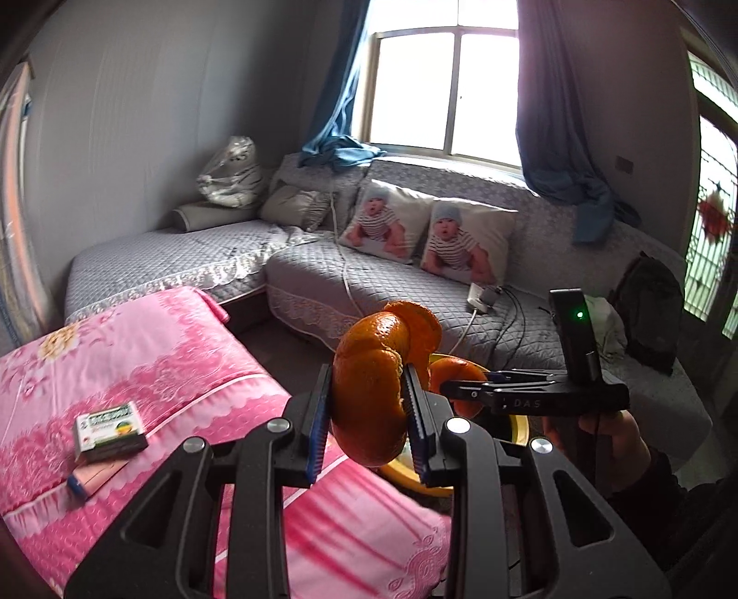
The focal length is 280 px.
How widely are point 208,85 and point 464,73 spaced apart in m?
1.744

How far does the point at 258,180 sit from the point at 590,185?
2008 mm

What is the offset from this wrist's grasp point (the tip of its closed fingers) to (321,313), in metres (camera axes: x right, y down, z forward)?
(-0.179, 0.016, 0.915)

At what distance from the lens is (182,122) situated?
1281mm

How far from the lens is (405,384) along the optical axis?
106 millimetres

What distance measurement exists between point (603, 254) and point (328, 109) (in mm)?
1776

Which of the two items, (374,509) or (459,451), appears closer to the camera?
(459,451)

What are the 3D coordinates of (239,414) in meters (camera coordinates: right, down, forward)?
(-0.155, 0.138, 0.292)

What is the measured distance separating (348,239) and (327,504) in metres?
1.235

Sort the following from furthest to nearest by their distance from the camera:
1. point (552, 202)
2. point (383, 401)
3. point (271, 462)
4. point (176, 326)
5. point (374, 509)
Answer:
point (552, 202) → point (176, 326) → point (374, 509) → point (383, 401) → point (271, 462)

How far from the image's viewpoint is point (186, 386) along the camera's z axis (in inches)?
12.23

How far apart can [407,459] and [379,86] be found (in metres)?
2.302

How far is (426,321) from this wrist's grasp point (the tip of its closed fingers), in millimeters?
37

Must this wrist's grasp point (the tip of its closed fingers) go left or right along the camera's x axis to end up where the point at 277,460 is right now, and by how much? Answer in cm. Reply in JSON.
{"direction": "left", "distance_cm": 2.4}

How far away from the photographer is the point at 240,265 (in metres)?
1.101

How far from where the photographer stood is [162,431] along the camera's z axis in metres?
0.243

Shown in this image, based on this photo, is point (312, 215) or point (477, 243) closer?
point (477, 243)

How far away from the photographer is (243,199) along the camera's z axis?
168.6 centimetres

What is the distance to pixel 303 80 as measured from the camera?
1.877 m

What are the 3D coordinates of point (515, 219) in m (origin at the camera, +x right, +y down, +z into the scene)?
(0.626, -0.345, 1.070)

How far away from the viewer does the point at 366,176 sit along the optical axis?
1550mm

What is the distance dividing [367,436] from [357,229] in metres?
1.302

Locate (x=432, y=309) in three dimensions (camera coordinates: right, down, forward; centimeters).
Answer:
(19.3, 3.2, 85.6)

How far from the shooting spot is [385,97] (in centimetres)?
173.5

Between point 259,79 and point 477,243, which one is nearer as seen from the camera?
point 477,243

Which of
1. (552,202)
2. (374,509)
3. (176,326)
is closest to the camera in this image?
(374,509)

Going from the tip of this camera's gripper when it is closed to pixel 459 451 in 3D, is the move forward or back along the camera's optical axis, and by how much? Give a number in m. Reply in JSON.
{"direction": "back", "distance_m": 0.063}
